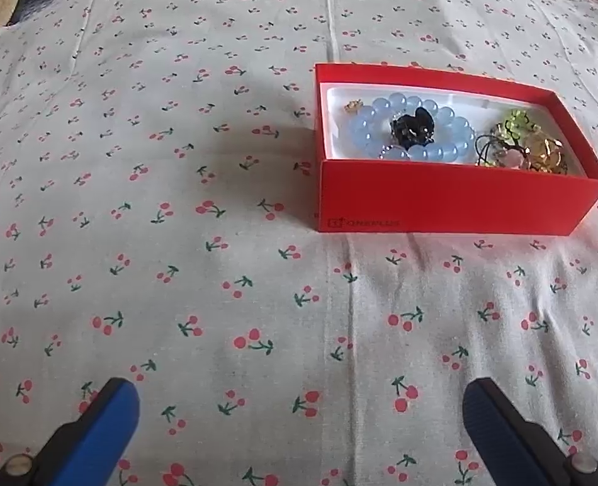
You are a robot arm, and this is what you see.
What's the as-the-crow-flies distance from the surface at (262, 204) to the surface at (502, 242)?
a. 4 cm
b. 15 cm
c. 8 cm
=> b.
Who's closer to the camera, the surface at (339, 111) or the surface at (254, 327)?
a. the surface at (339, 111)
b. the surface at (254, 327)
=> b.
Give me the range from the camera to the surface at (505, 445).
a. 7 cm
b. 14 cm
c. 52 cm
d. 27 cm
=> a.
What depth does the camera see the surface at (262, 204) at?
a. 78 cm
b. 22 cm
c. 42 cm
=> b.
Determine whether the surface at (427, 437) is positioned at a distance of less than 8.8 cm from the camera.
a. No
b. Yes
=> a.
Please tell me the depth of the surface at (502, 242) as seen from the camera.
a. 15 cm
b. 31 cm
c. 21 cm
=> c.
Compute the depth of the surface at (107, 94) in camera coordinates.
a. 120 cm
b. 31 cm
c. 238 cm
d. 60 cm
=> b.
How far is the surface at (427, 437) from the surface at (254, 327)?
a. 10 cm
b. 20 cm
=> a.
